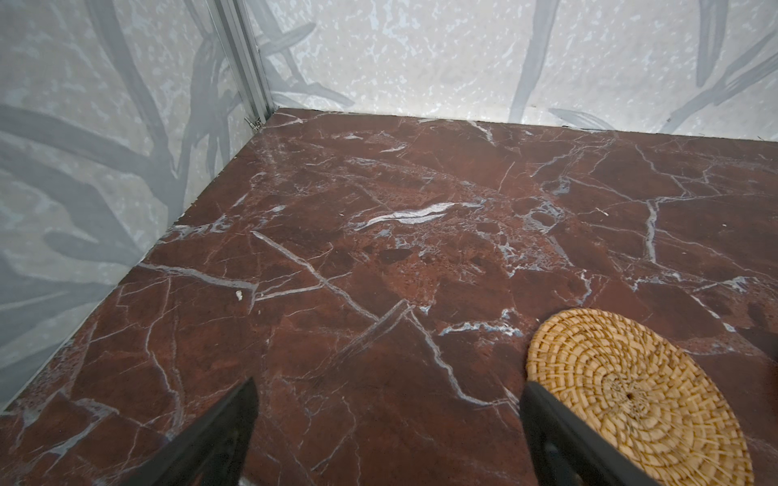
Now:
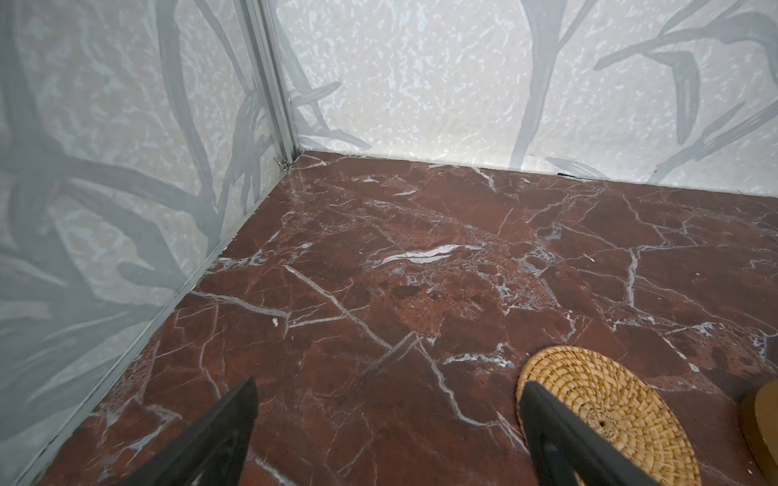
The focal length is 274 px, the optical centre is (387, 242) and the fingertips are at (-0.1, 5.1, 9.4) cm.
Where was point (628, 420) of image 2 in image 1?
[660, 390]
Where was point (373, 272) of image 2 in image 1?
[356, 235]
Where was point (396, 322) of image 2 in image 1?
[384, 289]
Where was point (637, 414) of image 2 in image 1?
[670, 383]
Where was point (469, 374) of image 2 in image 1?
[470, 346]
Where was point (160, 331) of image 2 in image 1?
[99, 310]
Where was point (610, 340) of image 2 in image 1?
[632, 301]
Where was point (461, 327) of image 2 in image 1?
[459, 292]
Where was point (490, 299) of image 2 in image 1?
[492, 260]
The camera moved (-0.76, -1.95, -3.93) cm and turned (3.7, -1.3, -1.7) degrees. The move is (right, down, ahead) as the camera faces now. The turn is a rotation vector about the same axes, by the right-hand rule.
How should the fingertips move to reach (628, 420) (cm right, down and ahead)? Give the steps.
Same point in image 1: (660, 390)
Lens distortion: small
With the camera's turn undone = (660, 390) rotated by (-3.7, 1.3, 1.7) degrees = (679, 426)
Parallax in x = 679 - 628 = 51 px
Pixels from centre = 679 - 387 = 292 px
Depth = (focal length × move right - pixels from centre × move ahead) / parallax = (274 × (-0.76) - 292 × (-3.93)) / 51 = (-208.24 - (-1147.56)) / 51 = 939.32 / 51 = 18.4 cm
Right of the camera ≈ 16.3 cm
Down from the camera ≈ 11.2 cm
Offset = (right, down, depth) - fingertips = (16.3, 11.2, 18.4) - (-0.1, 5.1, 9.4) = (16.4, 6.1, 9.0) cm
Would the fingertips close on that exact spot? no
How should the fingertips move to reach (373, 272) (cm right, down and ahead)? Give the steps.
Same point in image 1: (356, 235)
Lens distortion: small, but non-square pixels can throw off triangulation
Estimated depth ≈ 28.1 cm
Right of the camera ≈ -1.4 cm
Down from the camera ≈ 2.9 cm
Offset = (right, down, depth) - fingertips = (-1.4, 2.9, 28.1) - (-0.1, 5.1, 9.4) = (-1.3, -2.2, 18.7) cm
Would the fingertips close on that exact spot? no
